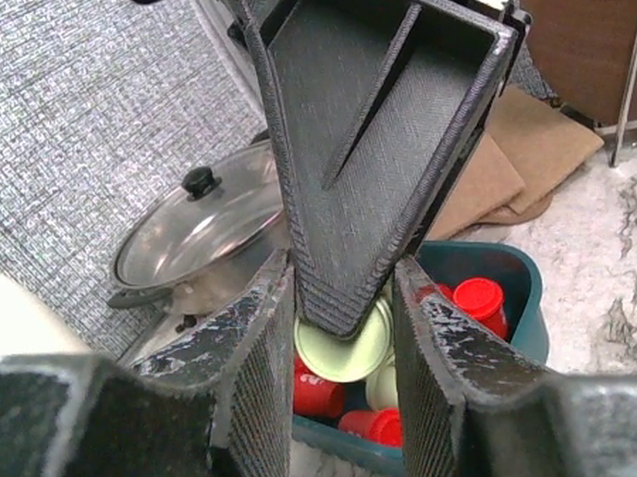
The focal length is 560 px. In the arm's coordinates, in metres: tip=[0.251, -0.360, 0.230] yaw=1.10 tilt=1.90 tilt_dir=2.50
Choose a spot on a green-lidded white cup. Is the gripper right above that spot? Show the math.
Green-lidded white cup: pixel (334, 358)
Spot straight below the gripper: (331, 264)
Error right in the picture ≈ -0.002 m
Error up in the picture ≈ -0.026 m
Picture right, in the arm's axes = (cos(yaw), sin(yaw)) = (cos(1.10), sin(1.10)) = (0.454, 0.891)
Picture up, in the arm's axes = (-sin(yaw), cos(yaw)) = (-0.891, 0.454)
Move = error right × picture right + error up × picture up = -0.002 × (0.454, 0.891) + (-0.026) × (-0.891, 0.454) = (0.022, -0.014) m
New position = tip + move = (0.251, -0.360) + (0.022, -0.014) = (0.273, -0.374) m
Distance to move = √(0.022² + (-0.014)²) = 0.026 m
Lined up (within 0.02 m)? 0.026 ≥ 0.02, so no
